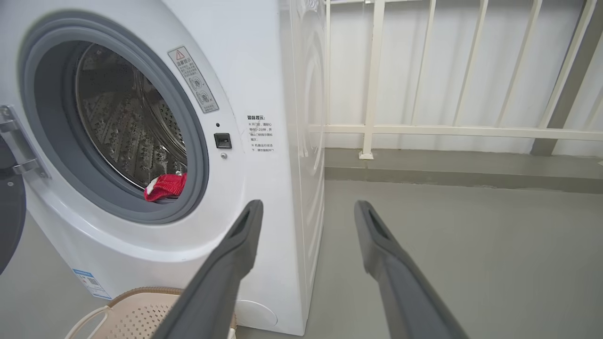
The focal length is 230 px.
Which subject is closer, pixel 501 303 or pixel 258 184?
pixel 258 184

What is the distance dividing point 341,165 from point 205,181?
790 mm

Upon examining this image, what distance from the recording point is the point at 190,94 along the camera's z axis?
0.961 feet

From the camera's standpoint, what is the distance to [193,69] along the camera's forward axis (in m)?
0.276

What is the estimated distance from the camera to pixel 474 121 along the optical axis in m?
1.032

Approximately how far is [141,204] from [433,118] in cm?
116.0

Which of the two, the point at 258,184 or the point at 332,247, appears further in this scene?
the point at 332,247

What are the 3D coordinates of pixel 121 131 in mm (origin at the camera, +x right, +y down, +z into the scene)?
(-445, -95, 561)

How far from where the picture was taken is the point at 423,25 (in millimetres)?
900

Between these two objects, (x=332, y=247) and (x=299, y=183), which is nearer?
(x=299, y=183)

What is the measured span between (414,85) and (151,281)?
1157 mm

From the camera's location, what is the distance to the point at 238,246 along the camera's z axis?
0.072 meters

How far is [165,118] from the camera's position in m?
0.650

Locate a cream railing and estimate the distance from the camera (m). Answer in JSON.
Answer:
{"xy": [424, 127], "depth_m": 1.034}

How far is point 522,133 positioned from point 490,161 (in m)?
0.181

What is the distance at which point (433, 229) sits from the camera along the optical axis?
0.758 m

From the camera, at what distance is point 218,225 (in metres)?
0.392

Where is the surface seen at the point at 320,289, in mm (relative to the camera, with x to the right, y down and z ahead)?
(53, 314, 595)
